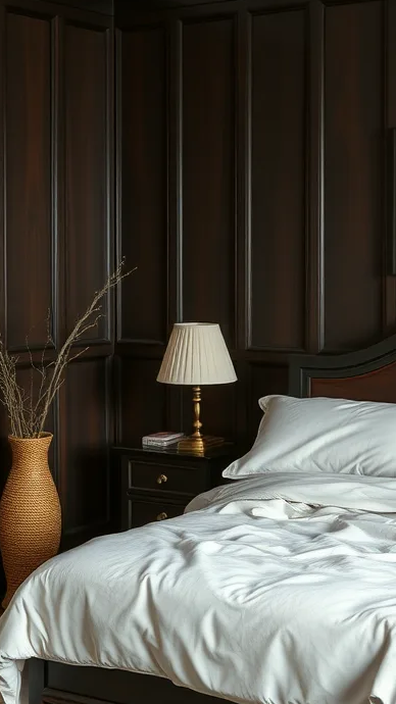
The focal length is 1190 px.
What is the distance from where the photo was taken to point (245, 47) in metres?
5.26

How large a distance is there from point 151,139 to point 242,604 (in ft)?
9.90

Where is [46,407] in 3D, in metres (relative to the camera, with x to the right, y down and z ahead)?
(-0.63, 0.23, 4.93)

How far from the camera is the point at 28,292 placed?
5251 mm

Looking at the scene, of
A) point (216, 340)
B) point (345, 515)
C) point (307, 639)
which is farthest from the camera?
point (216, 340)

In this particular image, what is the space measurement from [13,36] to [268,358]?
1.79 meters

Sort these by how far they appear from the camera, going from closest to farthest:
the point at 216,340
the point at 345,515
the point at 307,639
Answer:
the point at 307,639, the point at 345,515, the point at 216,340

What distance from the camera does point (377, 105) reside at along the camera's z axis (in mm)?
4952

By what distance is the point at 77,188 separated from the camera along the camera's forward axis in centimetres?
551

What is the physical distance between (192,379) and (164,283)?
31.0 inches

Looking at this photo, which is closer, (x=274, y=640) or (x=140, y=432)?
(x=274, y=640)

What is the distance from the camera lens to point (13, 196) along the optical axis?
16.9ft

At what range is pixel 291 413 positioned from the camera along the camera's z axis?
4.65m

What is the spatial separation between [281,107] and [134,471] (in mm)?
1723

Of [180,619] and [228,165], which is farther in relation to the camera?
[228,165]

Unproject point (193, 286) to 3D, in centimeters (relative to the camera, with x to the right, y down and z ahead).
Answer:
(-2, -30, 552)

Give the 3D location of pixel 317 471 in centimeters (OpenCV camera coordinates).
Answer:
(43, 43, 435)

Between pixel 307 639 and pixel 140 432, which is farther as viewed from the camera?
pixel 140 432

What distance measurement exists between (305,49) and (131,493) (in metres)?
2.07

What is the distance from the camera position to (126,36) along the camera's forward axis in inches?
223

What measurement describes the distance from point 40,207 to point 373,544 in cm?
241

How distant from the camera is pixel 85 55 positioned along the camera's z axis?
18.1 feet

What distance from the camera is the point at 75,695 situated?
3448 mm
